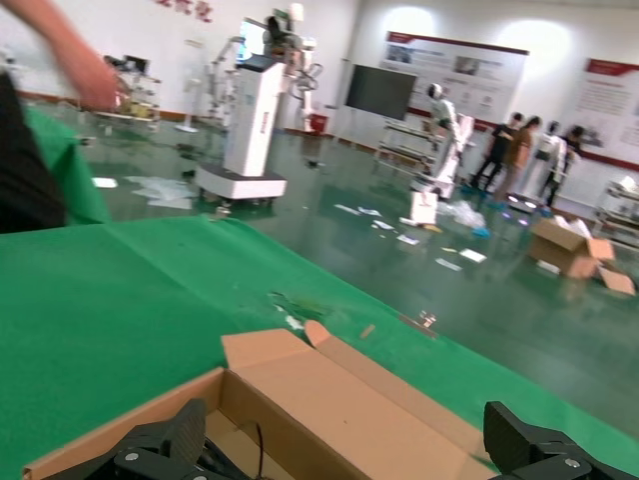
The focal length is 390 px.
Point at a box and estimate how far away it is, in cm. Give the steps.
Position in the image: (560, 247)
Edge pixels: (563, 272), (577, 233)
Span in pixels = √((577 − 563)² + (272 − 233)²) = 41 px
Physical span ≈ 35.7 cm
Distance = focal length × physical span / span in pixels = 390 × 35.7 / 41 = 339.6 cm
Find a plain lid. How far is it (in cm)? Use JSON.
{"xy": [375, 435], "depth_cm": 39.4}
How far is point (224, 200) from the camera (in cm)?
307.4
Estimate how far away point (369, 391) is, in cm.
49.2
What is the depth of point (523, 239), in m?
4.149
